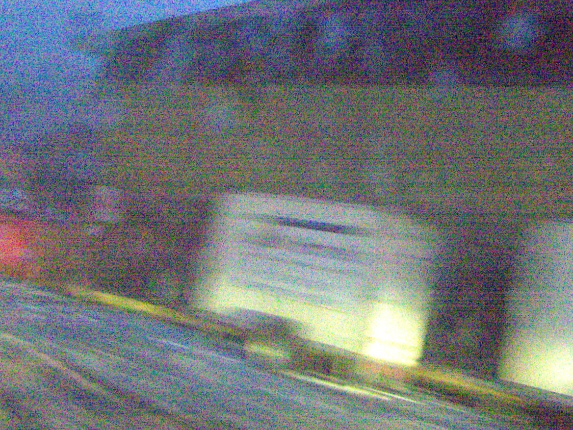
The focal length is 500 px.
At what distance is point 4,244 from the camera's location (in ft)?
49.4

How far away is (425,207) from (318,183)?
6.97ft

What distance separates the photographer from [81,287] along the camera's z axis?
499 inches

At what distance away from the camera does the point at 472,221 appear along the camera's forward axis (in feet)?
24.8

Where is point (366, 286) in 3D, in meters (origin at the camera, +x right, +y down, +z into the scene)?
(1.01, 0.86, 6.20)

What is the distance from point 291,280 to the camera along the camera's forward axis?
6920 mm

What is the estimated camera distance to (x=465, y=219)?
7607 mm

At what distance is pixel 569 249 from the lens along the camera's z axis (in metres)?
5.01

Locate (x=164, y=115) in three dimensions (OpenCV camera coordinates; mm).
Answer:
(-2641, -2107, 11889)

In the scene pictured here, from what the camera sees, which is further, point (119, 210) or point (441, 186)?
point (119, 210)

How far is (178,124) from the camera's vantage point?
37.8 ft

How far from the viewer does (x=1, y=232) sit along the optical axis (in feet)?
49.8

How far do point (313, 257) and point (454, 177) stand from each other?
277 cm

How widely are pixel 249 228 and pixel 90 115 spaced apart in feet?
23.6

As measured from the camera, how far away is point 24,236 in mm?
14544

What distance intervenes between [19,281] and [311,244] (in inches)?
422

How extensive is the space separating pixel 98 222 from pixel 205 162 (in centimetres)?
357

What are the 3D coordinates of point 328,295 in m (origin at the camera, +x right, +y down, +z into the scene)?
(0.55, 1.01, 6.51)

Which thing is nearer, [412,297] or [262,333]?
[412,297]

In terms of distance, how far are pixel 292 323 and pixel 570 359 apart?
343 centimetres

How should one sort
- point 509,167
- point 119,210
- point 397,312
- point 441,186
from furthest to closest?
point 119,210, point 441,186, point 509,167, point 397,312

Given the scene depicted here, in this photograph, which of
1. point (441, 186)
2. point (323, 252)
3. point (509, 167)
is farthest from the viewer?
point (441, 186)

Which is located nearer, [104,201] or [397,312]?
[397,312]
